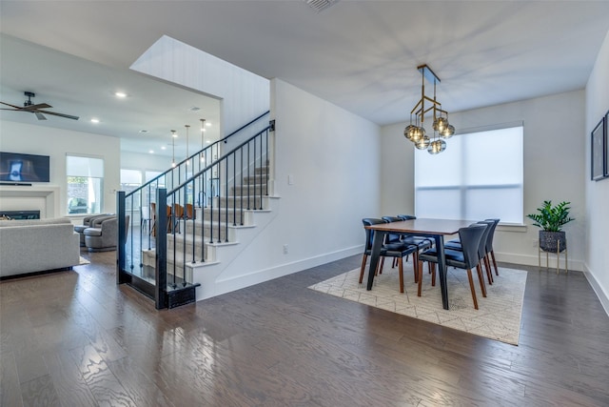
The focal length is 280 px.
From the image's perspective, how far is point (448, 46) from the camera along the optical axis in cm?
292

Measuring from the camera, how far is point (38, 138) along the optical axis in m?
6.97

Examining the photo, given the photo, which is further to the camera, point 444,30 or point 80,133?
point 80,133

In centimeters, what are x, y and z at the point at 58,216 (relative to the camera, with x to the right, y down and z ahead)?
(-632, 34, 716)

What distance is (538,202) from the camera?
452 centimetres

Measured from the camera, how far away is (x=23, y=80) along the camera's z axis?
4379 millimetres

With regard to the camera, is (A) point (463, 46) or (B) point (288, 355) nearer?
(B) point (288, 355)

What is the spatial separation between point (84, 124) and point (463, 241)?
847cm

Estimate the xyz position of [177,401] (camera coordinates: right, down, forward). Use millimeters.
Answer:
(-675, 1052, 1480)

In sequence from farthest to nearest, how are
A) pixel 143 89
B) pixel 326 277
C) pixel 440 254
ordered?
pixel 143 89 > pixel 326 277 > pixel 440 254

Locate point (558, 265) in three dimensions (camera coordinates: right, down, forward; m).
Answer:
(3.63, 0.89, 3.99)

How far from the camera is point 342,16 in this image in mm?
2465

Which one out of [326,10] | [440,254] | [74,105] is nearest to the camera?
[326,10]

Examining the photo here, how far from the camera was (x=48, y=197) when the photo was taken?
7039 mm

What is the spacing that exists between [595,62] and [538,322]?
314 cm

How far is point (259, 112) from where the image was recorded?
5.05 metres

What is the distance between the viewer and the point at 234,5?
2.32 m

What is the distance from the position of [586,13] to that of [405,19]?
60.4 inches

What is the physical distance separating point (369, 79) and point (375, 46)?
0.87 metres

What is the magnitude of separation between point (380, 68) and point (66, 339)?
407cm

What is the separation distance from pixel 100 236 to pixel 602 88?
7974mm

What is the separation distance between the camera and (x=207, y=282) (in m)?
3.06
